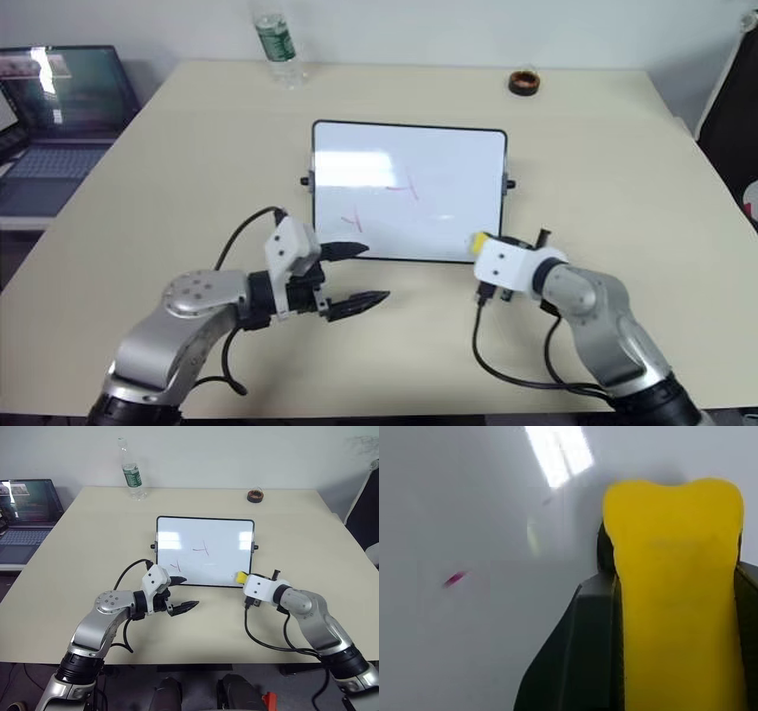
Input: Please determine how far apart the eraser at (677, 644) and pixel (650, 598) are. Answer in mm. Digits only.
Output: 10
Input: So how far is pixel (757, 587) from pixel (752, 589), in mm? Digits only.
Output: 1
Input: Identify whichever of the eraser at (677, 644) and pixel (503, 445) lies farther from the camera.
Output: pixel (503, 445)
Input: What's the depth of pixel (593, 594) in this frame, in mm? Digits only.
Output: 85
Input: What is the direct line distance between pixel (718, 529) and pixel (593, 594), in mm? Digits only.
Output: 32
Input: Along the viewing direction, how far away is pixel (650, 598), in mm? Digits only.
Output: 90
